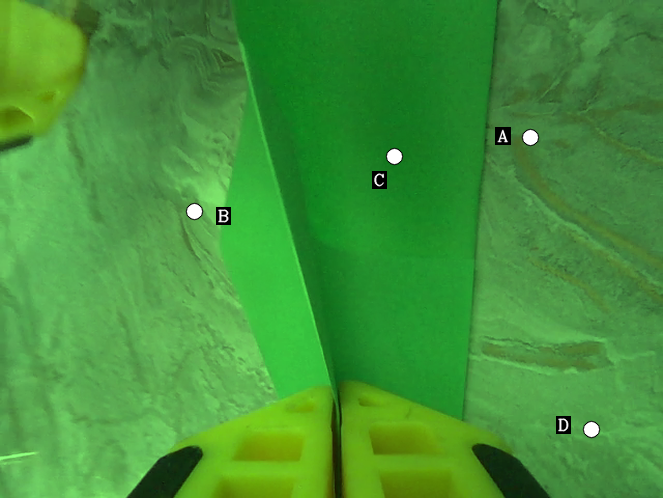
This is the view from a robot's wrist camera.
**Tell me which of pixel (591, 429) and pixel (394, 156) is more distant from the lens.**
Pixel (394, 156).

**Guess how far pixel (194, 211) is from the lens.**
171 mm.

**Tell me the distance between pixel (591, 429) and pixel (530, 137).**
64 mm.

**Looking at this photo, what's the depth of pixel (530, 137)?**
95 mm.

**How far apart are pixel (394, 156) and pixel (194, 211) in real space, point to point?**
95 mm.

